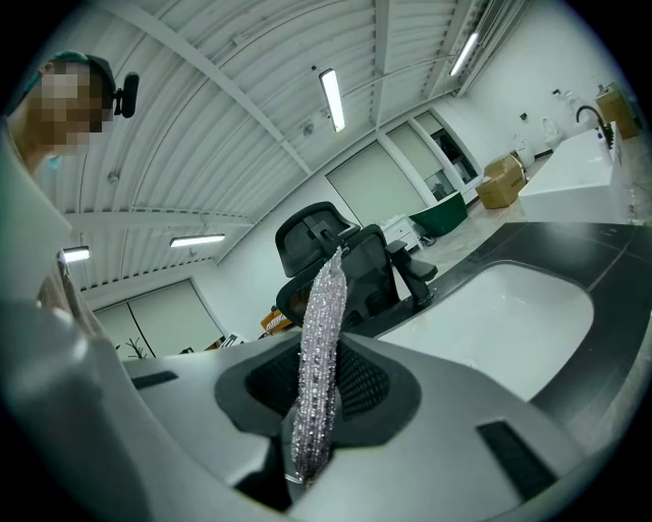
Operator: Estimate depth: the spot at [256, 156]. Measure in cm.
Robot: 207 centimetres
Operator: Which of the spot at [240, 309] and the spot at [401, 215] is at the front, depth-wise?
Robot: The spot at [401, 215]
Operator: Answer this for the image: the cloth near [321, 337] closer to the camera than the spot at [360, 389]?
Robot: No
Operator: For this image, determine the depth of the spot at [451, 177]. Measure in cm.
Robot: 286 centimetres
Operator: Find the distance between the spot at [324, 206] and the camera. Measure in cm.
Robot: 58 centimetres
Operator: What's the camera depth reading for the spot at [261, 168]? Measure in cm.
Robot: 241 centimetres
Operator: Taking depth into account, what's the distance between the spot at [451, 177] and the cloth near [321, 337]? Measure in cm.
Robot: 462 centimetres
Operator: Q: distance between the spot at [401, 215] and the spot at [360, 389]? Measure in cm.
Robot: 322 centimetres
